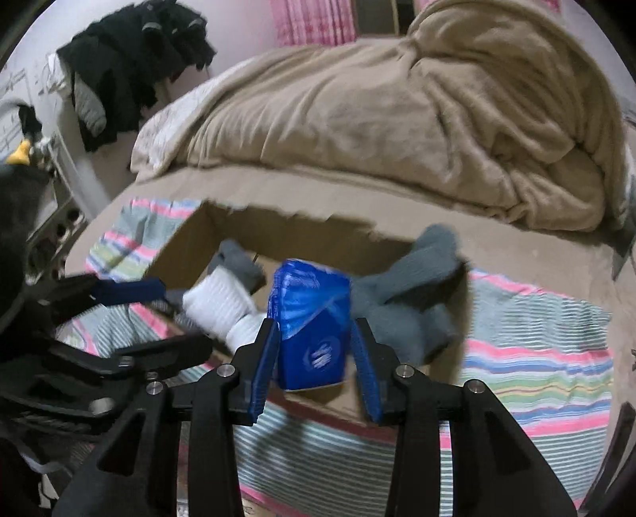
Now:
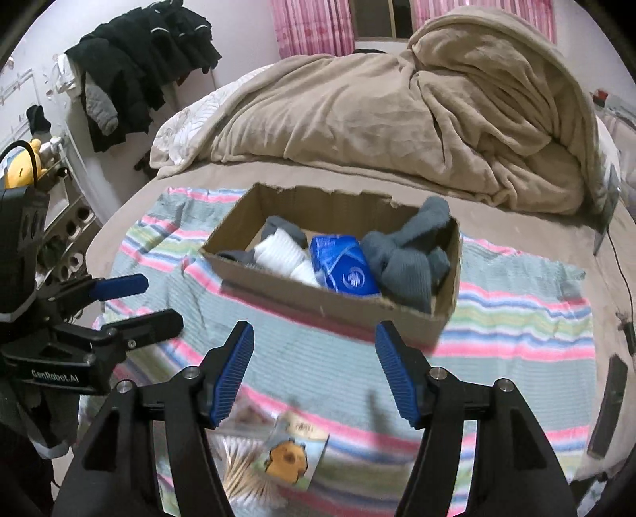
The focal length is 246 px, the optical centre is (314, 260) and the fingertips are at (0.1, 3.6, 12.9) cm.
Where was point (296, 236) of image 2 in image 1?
[247, 272]
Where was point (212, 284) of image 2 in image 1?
[157, 323]
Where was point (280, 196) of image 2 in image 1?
[232, 217]
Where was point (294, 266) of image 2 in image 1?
[231, 324]
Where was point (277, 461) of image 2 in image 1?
out of view
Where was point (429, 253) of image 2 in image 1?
[423, 313]
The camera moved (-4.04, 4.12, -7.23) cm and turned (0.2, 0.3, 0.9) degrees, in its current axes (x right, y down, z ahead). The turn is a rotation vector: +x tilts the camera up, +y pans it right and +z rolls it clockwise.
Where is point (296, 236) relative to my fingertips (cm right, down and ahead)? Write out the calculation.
Same point in image 1: (247, 272)
Lens distortion: small
Corrected for the turn = (247, 272) rotated by (-0.2, -0.3, -0.9) degrees = (246, 274)
Disparity in x = 246 − 296 = -50 px
Pixels from centre = 246 − 314 = -68 px
Depth = (focal length × move right − pixels from centre × move ahead) ÷ disparity = (246 × (-4.04) − (-68) × (-7.23)) ÷ (-50) = (-993.84 − 491.64) ÷ (-50) = -1485.48 ÷ (-50) = 29.7 cm
Right of the camera = (x − centre x) × depth ÷ focal length = (296 − 314) × 29.7 ÷ 246 = -2.2 cm
Down from the camera = (y − centre y) × depth ÷ focal length = (236 − 260) × 29.7 ÷ 246 = -2.9 cm
From the fingertips = (right, down, depth) − fingertips = (-2.2, -2.9, 29.7) − (0.1, 3.6, 12.9) = (-2.3, -6.5, 16.8) cm
Between the fingers? no
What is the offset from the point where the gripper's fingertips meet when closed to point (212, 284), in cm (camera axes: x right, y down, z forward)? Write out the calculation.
Same point in image 1: (157, 323)
Lens distortion: too large to triangulate
Estimated depth ≈ 29.6 cm
Right of the camera ≈ -13.2 cm
Down from the camera ≈ 3.0 cm
From the fingertips = (right, down, depth) − fingertips = (-13.2, 3.0, 29.6) − (0.1, 3.6, 12.9) = (-13.3, -0.6, 16.7) cm
Between the fingers? no
